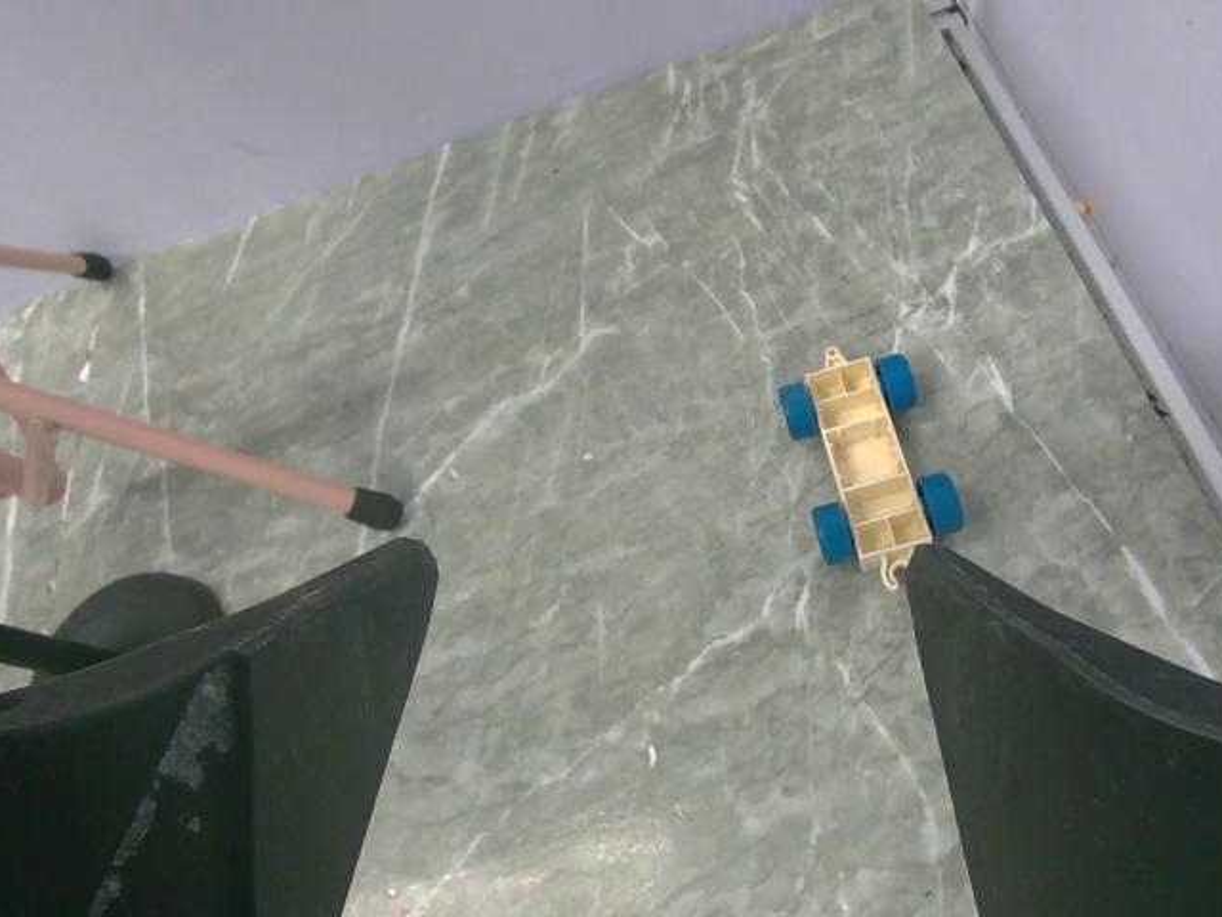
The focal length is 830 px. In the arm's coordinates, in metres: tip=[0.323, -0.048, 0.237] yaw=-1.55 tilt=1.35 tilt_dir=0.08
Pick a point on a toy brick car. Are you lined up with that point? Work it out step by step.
Toy brick car: at (892, 514)
Going straight down, the gripper lands at: (819, 743)
Offset right in the image ≈ 0.040 m
Offset up in the image ≈ 0.090 m
Image right, in the arm's axes = (cos(yaw), sin(yaw)) = (cos(-1.55), sin(-1.55)) = (0.021, -1.000)
Image up, in the arm's axes = (-sin(yaw), cos(yaw)) = (1.000, 0.021)
Move = offset right × image right + offset up × image up = 0.040 × (0.021, -1.000) + 0.090 × (1.000, 0.021) = (0.091, -0.038) m
New position = tip + move = (0.323, -0.048) + (0.091, -0.038) = (0.414, -0.086) m
Distance to move = √(0.091² + (-0.038)²) = 0.099 m
Lined up (within 0.02 m)? 0.099 ≥ 0.02, so no
